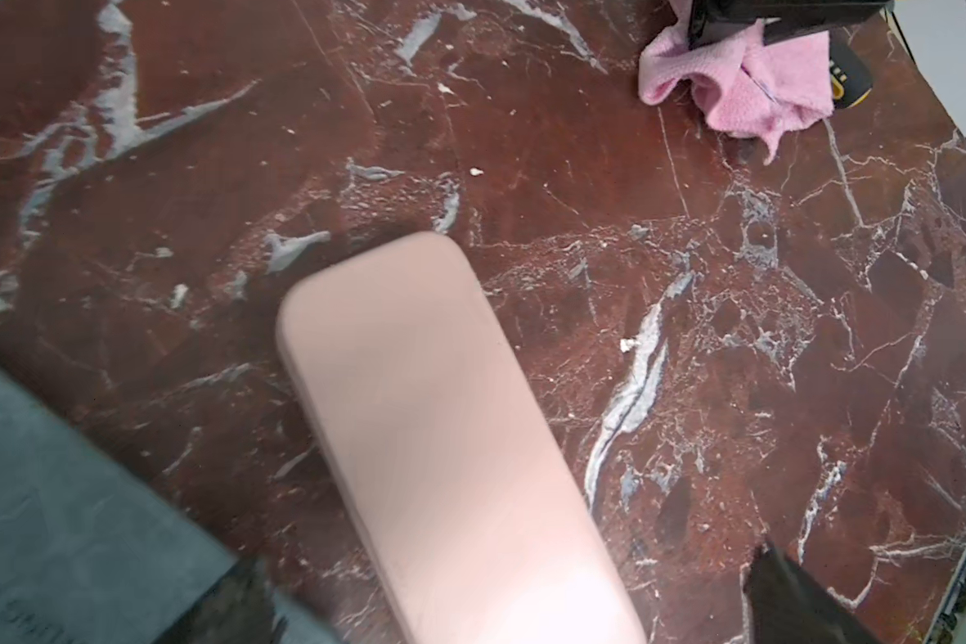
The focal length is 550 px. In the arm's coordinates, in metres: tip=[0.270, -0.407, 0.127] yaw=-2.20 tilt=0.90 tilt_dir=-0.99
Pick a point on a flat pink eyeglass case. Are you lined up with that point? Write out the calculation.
Flat pink eyeglass case: at (450, 454)
Spot straight below the gripper: (399, 532)
Error right in the image: about 0.015 m
Error up in the image: about 0.022 m
Image right, in the arm's axes = (cos(yaw), sin(yaw)) = (cos(-2.20), sin(-2.20)) = (-0.589, -0.808)
Image up, in the arm's axes = (-sin(yaw), cos(yaw)) = (0.808, -0.589)
Move = error right * image right + error up * image up = 0.015 * (-0.589, -0.808) + 0.022 * (0.808, -0.589) = (0.009, -0.025) m
New position = tip + move = (0.270, -0.407) + (0.009, -0.025) = (0.279, -0.432) m
Length of the move = sqrt(0.009^2 + (-0.025)^2) = 0.027 m
Lined up (within 0.02 m)? 0.027 >= 0.02, so no
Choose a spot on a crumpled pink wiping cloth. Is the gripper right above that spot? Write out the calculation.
Crumpled pink wiping cloth: at (747, 93)
Spot straight below the gripper: (399, 532)
Error right in the image: about 0.172 m
Error up in the image: about 0.196 m
Image right, in the arm's axes = (cos(yaw), sin(yaw)) = (cos(-2.20), sin(-2.20)) = (-0.589, -0.808)
Image up, in the arm's axes = (-sin(yaw), cos(yaw)) = (0.808, -0.589)
Move = error right * image right + error up * image up = 0.172 * (-0.589, -0.808) + 0.196 * (0.808, -0.589) = (0.057, -0.254) m
New position = tip + move = (0.270, -0.407) + (0.057, -0.254) = (0.327, -0.661) m
Length of the move = sqrt(0.057^2 + (-0.254)^2) = 0.260 m
Lined up (within 0.02 m)? 0.260 >= 0.02, so no
